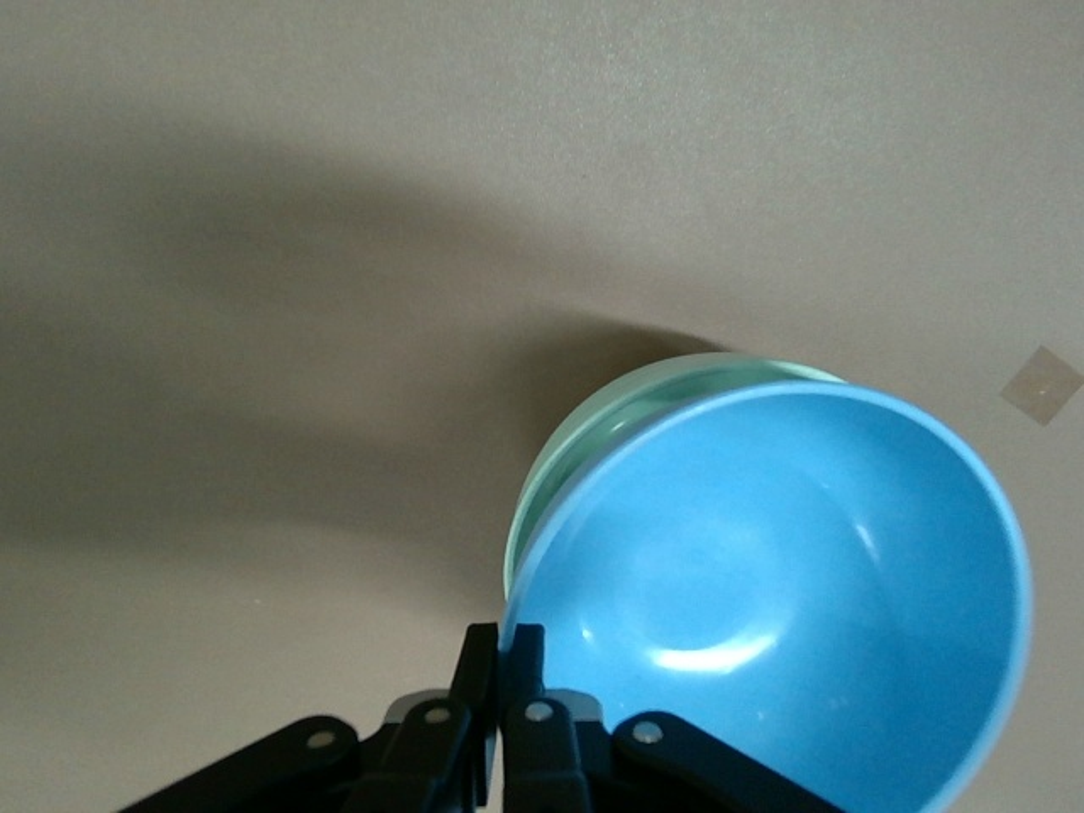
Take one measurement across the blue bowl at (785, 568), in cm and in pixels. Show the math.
Actual span ≈ 12.1 cm
Opposite edges: (557, 494), (1026, 658)
Apparent span = √((1026 − 557)² + (658 − 494)²) = 497 px
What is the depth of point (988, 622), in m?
0.162
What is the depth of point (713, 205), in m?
0.216
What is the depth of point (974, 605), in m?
0.165
